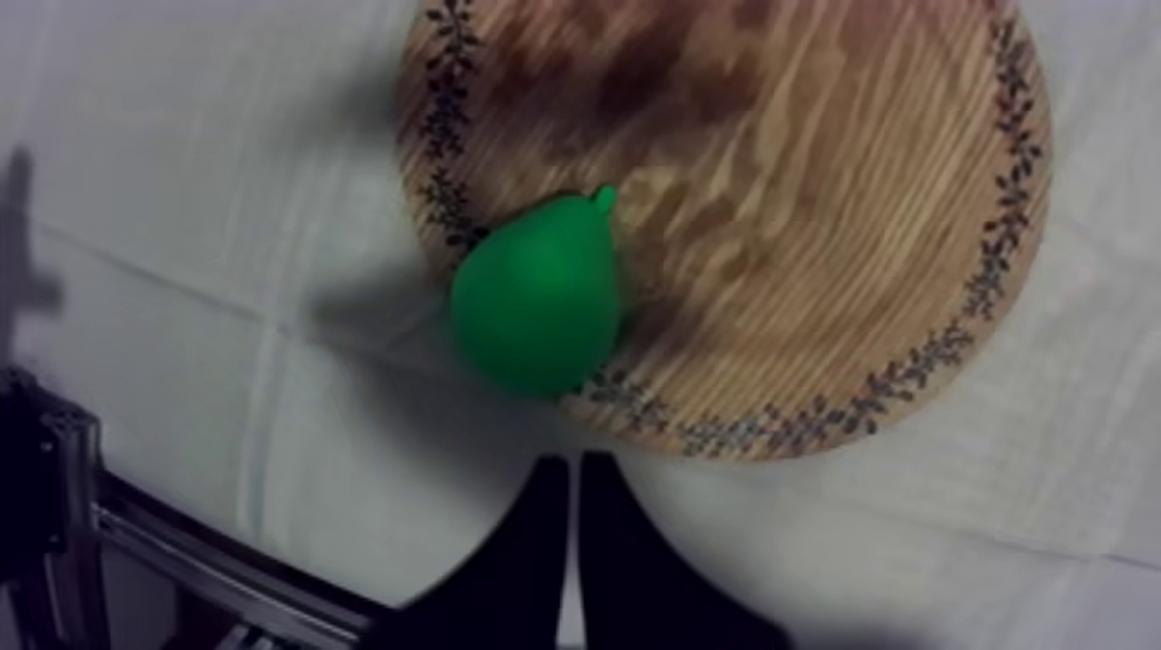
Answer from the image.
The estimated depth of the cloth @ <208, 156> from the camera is 0.290 meters.
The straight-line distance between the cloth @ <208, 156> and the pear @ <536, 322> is 0.201 meters.
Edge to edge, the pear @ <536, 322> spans 0.065 meters.
